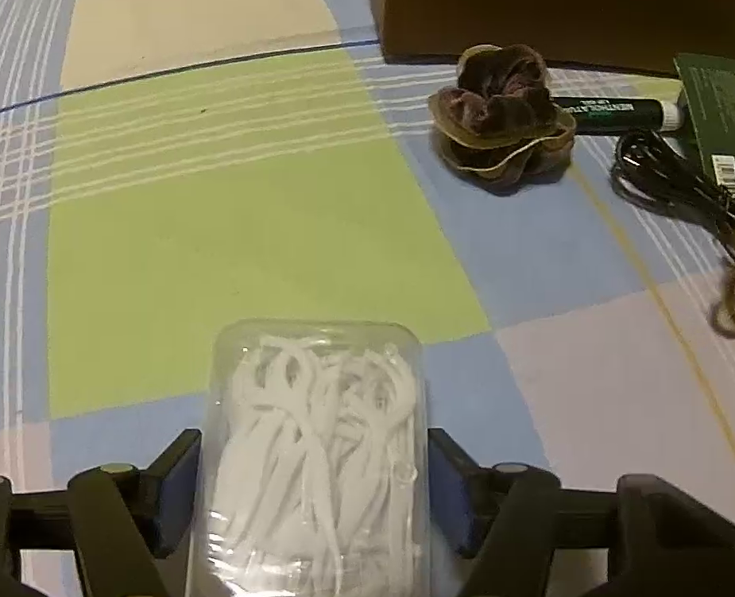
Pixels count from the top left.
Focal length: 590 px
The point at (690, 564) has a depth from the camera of 63 mm.
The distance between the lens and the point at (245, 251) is 203 mm.
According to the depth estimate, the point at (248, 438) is 132 mm from the camera.
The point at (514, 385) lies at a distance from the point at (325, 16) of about 216 mm.
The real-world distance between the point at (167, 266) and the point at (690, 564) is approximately 181 mm.
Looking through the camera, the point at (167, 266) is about 198 mm away.
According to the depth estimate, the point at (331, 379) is 144 mm from the camera.
